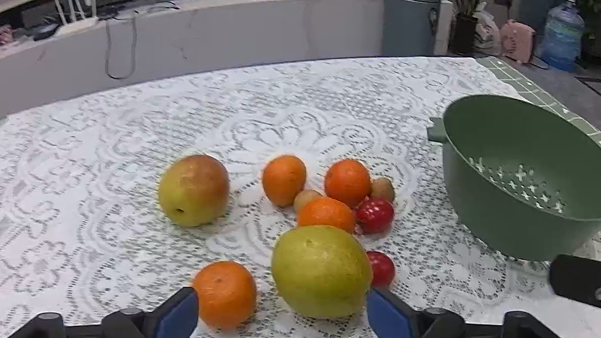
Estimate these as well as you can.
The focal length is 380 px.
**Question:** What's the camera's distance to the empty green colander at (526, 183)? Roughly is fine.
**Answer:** 368 millimeters

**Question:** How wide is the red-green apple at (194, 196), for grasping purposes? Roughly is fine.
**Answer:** 63 millimeters

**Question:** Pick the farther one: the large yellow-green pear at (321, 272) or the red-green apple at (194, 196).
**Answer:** The red-green apple

